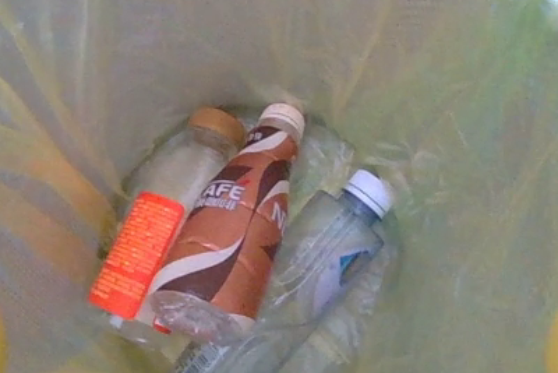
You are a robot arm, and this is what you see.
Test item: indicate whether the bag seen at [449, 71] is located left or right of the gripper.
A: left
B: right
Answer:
B
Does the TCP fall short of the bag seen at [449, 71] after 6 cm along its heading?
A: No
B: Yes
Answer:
B
